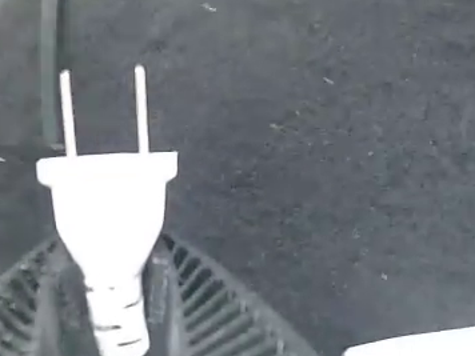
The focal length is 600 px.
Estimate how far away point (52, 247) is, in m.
0.12
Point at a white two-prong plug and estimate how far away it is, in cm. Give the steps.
Location: (106, 210)
Opposite edges: (57, 230), (166, 192)
Size in the image = √((166 - 57)² + (230 - 192)²) = 115 px
Physical size ≈ 2.3 cm
Depth = focal length · physical size / size in the image = 600 · 2.3 / 115 = 12.0 cm
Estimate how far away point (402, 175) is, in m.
0.19
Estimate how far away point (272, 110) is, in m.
0.19
